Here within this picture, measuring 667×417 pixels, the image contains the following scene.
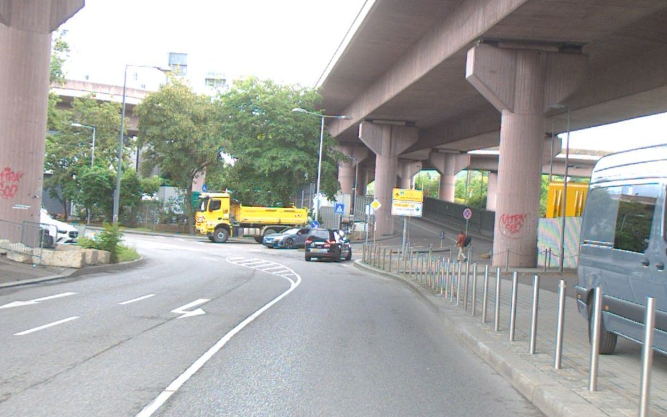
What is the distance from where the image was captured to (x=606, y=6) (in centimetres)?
3892

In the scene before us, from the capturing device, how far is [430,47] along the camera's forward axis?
5989 cm

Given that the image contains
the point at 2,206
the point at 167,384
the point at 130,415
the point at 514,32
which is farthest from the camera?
the point at 514,32

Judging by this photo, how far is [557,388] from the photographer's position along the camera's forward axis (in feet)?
30.0

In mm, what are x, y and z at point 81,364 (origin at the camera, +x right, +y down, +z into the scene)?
(-2757, 1630, 11081)

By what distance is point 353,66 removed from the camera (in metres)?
77.1

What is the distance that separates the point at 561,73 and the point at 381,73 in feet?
108

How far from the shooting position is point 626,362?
1247 centimetres

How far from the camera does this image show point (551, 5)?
39.2 meters

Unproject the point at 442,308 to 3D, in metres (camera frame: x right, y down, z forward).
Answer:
(2.18, 1.91, 20.54)

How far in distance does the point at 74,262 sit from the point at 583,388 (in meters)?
22.7

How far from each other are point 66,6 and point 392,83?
42460 millimetres

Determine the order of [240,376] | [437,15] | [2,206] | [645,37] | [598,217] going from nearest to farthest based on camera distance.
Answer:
[240,376]
[598,217]
[2,206]
[437,15]
[645,37]

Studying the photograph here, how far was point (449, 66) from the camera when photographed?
2246 inches

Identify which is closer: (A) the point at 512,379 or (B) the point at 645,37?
(A) the point at 512,379

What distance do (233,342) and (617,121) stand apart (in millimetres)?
70635

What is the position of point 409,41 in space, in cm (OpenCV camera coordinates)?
(469, -988, 6372)

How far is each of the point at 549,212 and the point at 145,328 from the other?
151 ft

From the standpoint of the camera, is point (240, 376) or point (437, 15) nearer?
point (240, 376)

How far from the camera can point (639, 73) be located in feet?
210

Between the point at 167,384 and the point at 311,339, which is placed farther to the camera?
the point at 311,339

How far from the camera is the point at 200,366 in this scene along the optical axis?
11.2m

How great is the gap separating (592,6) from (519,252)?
1208 centimetres
